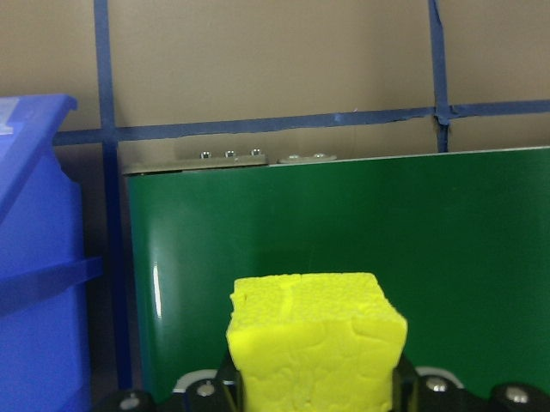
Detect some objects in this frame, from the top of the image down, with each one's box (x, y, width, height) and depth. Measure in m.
blue plastic bin: [0, 95, 101, 317], 0.217 m
green panel: [130, 148, 420, 251], 0.222 m

